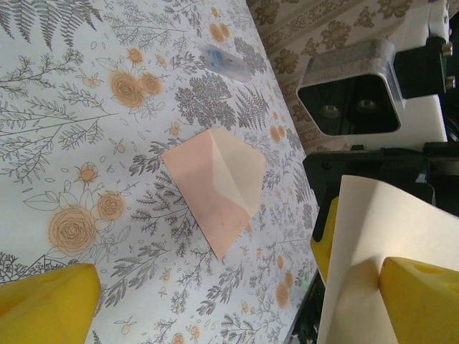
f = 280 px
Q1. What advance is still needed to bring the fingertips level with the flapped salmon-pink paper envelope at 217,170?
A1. 314 mm

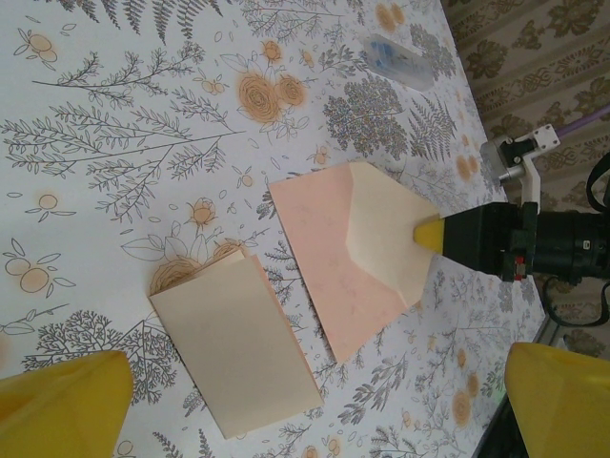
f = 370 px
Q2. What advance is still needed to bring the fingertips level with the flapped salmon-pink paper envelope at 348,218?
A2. 258 mm

